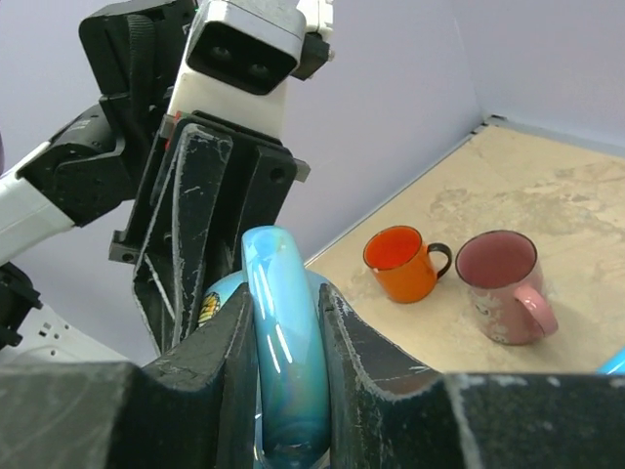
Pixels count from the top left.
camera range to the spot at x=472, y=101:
35.6in
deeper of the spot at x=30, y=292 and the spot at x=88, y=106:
The spot at x=88, y=106
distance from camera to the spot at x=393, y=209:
32.5in
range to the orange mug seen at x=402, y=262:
23.2in
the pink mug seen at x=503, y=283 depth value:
17.9in
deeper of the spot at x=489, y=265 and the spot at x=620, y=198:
The spot at x=620, y=198
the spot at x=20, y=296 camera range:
16.6in
